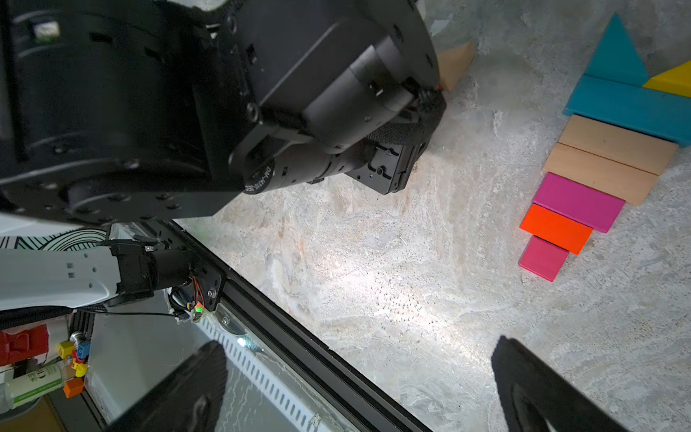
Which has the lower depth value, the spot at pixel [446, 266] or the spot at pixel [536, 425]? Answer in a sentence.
Measured from the camera, the closer of the spot at pixel [446, 266] and the spot at pixel [536, 425] is the spot at pixel [536, 425].
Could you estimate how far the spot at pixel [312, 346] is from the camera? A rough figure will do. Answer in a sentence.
The estimated depth of the spot at pixel [312, 346] from the camera is 38 cm.
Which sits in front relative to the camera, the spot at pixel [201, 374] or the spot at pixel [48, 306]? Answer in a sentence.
Comparing how far the spot at pixel [201, 374] and the spot at pixel [48, 306] are from the camera, the nearer is the spot at pixel [201, 374].
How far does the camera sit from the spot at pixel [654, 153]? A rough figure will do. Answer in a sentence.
From the viewpoint of this photo, the spot at pixel [654, 153] is 21 cm away.
